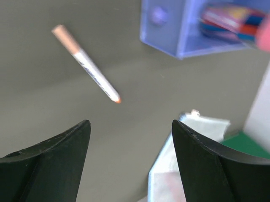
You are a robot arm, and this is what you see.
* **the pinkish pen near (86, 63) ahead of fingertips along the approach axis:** 0.082m
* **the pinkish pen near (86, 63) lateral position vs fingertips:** 0.054m left
